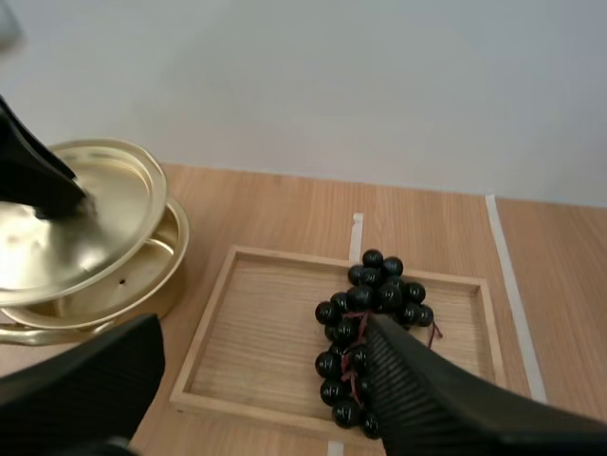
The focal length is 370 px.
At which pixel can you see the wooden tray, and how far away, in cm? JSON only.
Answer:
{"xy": [266, 322], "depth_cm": 34.5}

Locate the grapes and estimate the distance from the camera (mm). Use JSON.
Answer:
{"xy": [346, 331], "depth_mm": 301}

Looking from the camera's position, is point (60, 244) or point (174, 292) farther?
point (174, 292)

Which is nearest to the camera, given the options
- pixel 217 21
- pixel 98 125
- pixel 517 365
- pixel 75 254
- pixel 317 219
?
pixel 75 254

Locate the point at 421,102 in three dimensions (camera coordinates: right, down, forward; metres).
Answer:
(0.123, -0.138, 0.389)

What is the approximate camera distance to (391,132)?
1.386 feet

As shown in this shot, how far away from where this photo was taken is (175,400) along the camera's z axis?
0.932ft

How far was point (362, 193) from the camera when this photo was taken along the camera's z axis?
473mm

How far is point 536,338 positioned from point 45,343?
16.02 inches

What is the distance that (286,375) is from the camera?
312 mm

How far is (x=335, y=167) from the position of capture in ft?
1.559

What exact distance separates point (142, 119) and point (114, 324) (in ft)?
0.931

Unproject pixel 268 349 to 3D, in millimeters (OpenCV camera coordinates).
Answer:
(-33, 105, 328)

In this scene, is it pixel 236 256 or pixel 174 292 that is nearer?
pixel 174 292

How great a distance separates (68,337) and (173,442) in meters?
0.114

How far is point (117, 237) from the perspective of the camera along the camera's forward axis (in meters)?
0.278

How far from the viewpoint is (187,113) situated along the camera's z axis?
45.0 cm

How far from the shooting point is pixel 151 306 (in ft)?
1.051

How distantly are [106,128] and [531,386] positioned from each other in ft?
1.842
